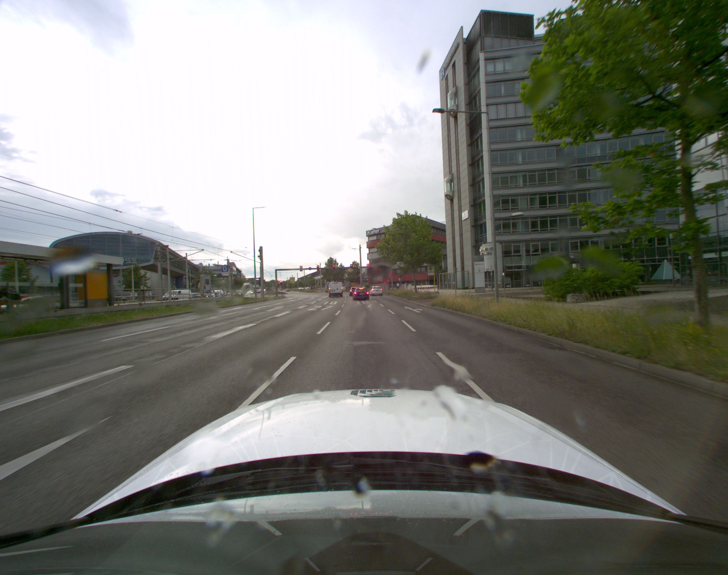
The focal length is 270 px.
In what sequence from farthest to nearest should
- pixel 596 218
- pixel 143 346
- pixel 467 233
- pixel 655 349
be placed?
pixel 467 233 > pixel 143 346 > pixel 596 218 > pixel 655 349

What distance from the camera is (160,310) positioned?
1704 centimetres

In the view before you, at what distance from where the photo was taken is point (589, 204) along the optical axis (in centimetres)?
659

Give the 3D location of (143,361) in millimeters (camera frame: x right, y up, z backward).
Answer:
(-4821, -1601, -5821)

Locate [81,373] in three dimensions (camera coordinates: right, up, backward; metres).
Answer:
(-5.42, -1.63, -5.14)

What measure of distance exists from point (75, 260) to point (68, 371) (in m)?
11.5

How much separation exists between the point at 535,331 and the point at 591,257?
120 feet

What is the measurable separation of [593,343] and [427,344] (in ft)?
12.1

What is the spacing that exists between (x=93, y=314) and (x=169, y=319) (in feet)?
10.4

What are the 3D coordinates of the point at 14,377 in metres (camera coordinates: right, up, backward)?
(-6.43, -1.63, -4.93)

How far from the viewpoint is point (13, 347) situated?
7.65 metres

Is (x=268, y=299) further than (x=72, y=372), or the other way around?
(x=268, y=299)

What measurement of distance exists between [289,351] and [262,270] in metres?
34.2

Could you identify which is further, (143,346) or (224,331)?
(224,331)

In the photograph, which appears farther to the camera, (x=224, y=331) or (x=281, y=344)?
(x=224, y=331)

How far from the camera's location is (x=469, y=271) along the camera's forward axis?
4560 cm

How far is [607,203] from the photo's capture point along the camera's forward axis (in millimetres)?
6814

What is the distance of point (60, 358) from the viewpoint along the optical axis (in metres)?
6.19

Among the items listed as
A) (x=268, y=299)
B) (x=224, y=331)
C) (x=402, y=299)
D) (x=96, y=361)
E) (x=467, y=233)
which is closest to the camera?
(x=96, y=361)

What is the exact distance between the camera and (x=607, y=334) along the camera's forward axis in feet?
20.5

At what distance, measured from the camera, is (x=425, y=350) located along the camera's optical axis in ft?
21.1

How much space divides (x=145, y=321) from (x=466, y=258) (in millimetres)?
43336

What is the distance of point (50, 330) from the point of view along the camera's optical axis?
31.7 ft
